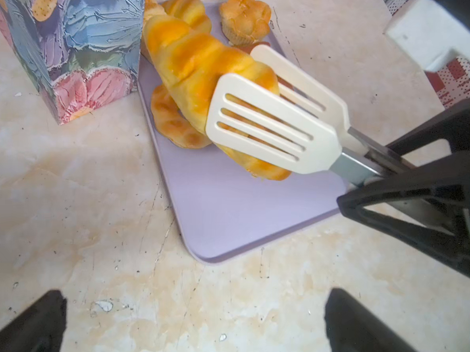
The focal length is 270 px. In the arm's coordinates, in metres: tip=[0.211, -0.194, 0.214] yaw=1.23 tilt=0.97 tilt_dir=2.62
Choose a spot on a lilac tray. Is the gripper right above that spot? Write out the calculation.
Lilac tray: at (241, 215)
Going straight down, the gripper lands at: (140, 306)
Offset right in the picture ≈ 0.117 m
Offset up in the picture ≈ 0.095 m
Picture right, in the arm's axes = (cos(yaw), sin(yaw)) = (cos(1.23), sin(1.23)) = (0.334, 0.942)
Picture up, in the arm's axes = (-sin(yaw), cos(yaw)) = (-0.942, 0.334)
Move = offset right * picture right + offset up * picture up = 0.117 * (0.334, 0.942) + 0.095 * (-0.942, 0.334) = (-0.050, 0.142) m
Goal = tip + move = (0.211, -0.194) + (-0.050, 0.142) = (0.161, -0.052) m
Distance to move = sqrt((-0.050)^2 + 0.142^2) = 0.151 m
Lined up (within 0.02 m)? 0.151 >= 0.02, so no
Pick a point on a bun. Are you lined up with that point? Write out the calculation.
Bun: at (245, 17)
Going straight down, the gripper lands at: (140, 306)
Offset right in the picture ≈ 0.124 m
Offset up in the picture ≈ 0.376 m
Picture right, in the arm's axes = (cos(yaw), sin(yaw)) = (cos(1.23), sin(1.23)) = (0.334, 0.942)
Picture up, in the arm's axes = (-sin(yaw), cos(yaw)) = (-0.942, 0.334)
Move = offset right * picture right + offset up * picture up = 0.124 * (0.334, 0.942) + 0.376 * (-0.942, 0.334) = (-0.313, 0.242) m
Goal = tip + move = (0.211, -0.194) + (-0.313, 0.242) = (-0.102, 0.048) m
Distance to move = sqrt((-0.313)^2 + 0.242^2) = 0.396 m
Lined up (within 0.02 m)? 0.396 >= 0.02, so no
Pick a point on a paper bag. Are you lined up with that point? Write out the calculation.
Paper bag: at (63, 1)
Going straight down, the gripper lands at: (140, 306)
Offset right in the picture ≈ -0.090 m
Offset up in the picture ≈ 0.196 m
Picture right, in the arm's axes = (cos(yaw), sin(yaw)) = (cos(1.23), sin(1.23)) = (0.334, 0.942)
Picture up, in the arm's axes = (-sin(yaw), cos(yaw)) = (-0.942, 0.334)
Move = offset right * picture right + offset up * picture up = -0.090 * (0.334, 0.942) + 0.196 * (-0.942, 0.334) = (-0.215, -0.019) m
Goal = tip + move = (0.211, -0.194) + (-0.215, -0.019) = (-0.004, -0.213) m
Distance to move = sqrt((-0.215)^2 + (-0.019)^2) = 0.216 m
Lined up (within 0.02 m)? 0.216 >= 0.02, so no
